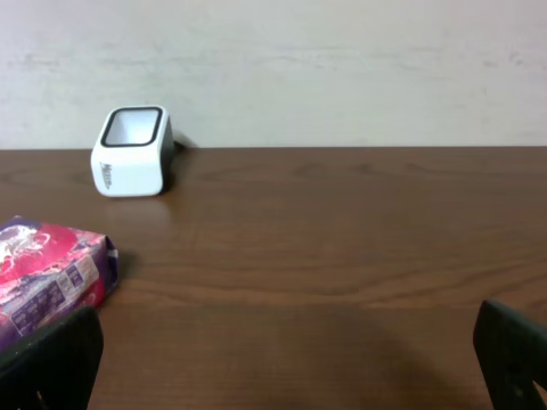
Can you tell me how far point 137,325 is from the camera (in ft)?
1.014

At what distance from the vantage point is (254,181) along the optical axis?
1.699ft

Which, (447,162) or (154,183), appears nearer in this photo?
(154,183)

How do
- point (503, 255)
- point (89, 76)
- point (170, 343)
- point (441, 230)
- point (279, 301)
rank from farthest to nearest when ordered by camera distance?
1. point (89, 76)
2. point (441, 230)
3. point (503, 255)
4. point (279, 301)
5. point (170, 343)

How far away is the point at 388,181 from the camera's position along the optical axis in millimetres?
502

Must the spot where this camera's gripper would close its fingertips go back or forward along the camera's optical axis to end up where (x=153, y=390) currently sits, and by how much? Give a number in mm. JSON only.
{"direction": "forward", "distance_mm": 164}

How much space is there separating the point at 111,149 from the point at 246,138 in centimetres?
21.4

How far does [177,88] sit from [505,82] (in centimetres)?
48.8

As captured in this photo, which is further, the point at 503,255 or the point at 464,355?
the point at 503,255

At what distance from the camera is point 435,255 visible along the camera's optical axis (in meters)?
0.367

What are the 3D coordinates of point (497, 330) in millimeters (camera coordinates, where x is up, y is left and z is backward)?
(-29, -52, -84)

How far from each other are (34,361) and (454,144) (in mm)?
625

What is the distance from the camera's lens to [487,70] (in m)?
0.521

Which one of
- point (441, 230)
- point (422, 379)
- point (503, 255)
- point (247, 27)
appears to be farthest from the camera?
point (247, 27)

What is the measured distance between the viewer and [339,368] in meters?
0.265

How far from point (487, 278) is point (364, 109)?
31.8 centimetres

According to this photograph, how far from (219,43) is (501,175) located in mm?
438

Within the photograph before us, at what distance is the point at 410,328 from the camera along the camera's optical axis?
0.291 meters

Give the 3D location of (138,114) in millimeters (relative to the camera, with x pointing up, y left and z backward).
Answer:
(124, 184, -508)

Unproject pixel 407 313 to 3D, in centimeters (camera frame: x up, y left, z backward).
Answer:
(-9.1, -11.2, -30.5)

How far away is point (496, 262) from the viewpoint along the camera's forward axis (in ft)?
1.162

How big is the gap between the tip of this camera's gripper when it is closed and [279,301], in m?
0.235

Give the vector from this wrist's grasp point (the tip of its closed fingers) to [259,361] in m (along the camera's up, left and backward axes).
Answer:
(-0.082, 0.013, -0.179)

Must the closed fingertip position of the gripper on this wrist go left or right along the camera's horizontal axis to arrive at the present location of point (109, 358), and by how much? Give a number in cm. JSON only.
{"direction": "left", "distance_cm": 12.6}

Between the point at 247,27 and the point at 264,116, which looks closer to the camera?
the point at 247,27

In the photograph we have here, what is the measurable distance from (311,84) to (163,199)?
272 mm

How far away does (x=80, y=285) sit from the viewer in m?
0.294
